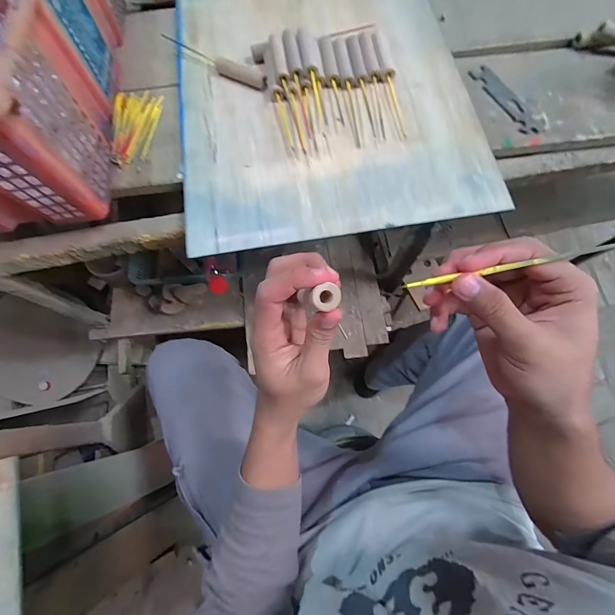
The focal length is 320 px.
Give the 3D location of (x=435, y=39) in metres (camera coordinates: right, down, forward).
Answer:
(0.192, -0.401, 0.473)

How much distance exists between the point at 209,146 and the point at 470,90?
384 millimetres

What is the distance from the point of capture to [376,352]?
0.86m

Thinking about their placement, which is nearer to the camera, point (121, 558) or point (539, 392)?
point (539, 392)

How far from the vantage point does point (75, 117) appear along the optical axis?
1.160 feet

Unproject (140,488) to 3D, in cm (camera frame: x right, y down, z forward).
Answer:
(-35.0, 37.9, 66.0)

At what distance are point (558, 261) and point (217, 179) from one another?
0.37m

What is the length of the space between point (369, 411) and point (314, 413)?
16.0cm

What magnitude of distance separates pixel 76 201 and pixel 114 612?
3.445 ft

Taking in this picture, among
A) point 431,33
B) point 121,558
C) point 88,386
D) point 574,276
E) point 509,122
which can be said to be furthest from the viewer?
point 88,386

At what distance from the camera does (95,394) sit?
910 millimetres

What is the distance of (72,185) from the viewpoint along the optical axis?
34.3 centimetres

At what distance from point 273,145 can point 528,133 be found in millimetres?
347

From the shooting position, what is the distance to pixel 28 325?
848 millimetres

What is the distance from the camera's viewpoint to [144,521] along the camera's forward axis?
65.7cm

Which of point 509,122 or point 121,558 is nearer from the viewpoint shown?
point 509,122

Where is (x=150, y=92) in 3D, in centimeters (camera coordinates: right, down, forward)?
(-23.3, -32.0, 46.9)

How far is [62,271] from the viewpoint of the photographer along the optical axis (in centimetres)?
85.0

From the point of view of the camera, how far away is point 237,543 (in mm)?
285

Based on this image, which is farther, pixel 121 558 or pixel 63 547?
pixel 121 558

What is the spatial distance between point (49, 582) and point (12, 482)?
1.167 feet

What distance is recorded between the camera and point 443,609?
0.716 feet

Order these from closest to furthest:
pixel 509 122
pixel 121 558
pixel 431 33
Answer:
1. pixel 509 122
2. pixel 431 33
3. pixel 121 558
